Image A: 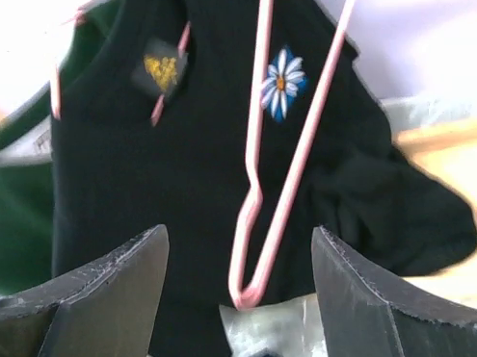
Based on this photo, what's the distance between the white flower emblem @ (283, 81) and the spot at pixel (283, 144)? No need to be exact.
about 9 cm
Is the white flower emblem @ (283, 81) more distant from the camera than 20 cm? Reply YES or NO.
YES
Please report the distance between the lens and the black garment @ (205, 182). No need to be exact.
about 42 cm
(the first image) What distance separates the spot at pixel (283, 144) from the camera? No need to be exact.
about 52 cm
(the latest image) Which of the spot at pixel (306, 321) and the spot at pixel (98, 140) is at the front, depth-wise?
the spot at pixel (98, 140)
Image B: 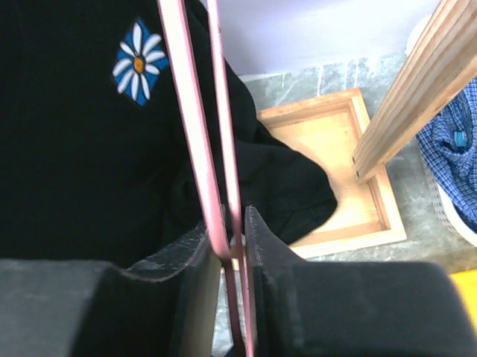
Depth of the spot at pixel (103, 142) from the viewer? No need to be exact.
about 29 cm
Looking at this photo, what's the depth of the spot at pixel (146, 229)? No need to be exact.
about 37 cm
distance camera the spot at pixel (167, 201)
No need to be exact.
about 39 cm
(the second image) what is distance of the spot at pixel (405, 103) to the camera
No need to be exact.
about 25 cm
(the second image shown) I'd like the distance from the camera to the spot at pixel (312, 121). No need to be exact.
about 49 cm
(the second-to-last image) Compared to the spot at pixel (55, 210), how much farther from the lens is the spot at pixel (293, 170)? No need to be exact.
about 21 cm
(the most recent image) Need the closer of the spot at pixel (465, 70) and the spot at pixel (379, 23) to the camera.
the spot at pixel (465, 70)
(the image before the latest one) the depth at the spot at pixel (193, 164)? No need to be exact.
about 40 cm
